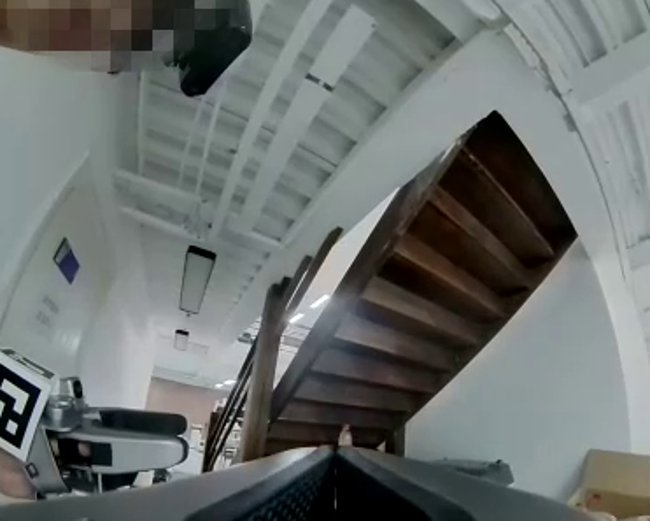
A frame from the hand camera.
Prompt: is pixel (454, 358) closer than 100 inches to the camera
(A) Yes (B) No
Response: A

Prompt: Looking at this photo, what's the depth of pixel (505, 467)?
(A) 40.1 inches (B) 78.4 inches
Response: A

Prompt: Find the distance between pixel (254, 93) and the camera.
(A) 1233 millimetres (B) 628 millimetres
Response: A

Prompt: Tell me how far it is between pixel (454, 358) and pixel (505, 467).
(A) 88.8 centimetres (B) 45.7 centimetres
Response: A

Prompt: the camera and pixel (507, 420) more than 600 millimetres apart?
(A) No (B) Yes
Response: B

